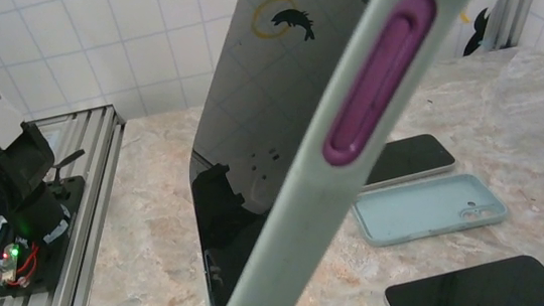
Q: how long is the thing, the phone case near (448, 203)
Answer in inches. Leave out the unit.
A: 6.0
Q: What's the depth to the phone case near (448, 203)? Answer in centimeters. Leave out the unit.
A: 43.7
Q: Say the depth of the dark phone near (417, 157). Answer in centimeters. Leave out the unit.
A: 48.9
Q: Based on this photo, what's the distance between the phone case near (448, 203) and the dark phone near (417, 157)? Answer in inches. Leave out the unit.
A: 3.1
